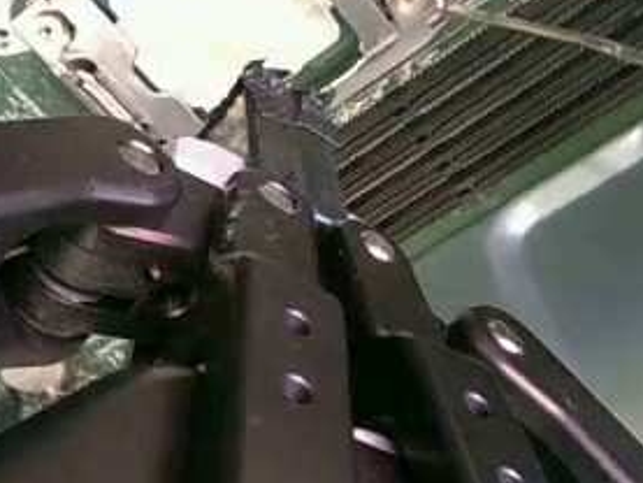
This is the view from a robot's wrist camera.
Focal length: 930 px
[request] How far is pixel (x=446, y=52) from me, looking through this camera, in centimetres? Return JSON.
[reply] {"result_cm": 22.8}
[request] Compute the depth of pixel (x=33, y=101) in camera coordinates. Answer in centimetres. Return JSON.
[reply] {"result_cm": 22.3}
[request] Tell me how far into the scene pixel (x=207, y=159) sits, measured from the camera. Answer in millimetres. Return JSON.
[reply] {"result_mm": 133}
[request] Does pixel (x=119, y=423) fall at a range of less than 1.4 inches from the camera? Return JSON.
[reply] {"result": false}
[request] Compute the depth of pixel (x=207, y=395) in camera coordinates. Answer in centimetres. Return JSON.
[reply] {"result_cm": 8.2}
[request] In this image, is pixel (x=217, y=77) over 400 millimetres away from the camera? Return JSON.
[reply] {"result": false}
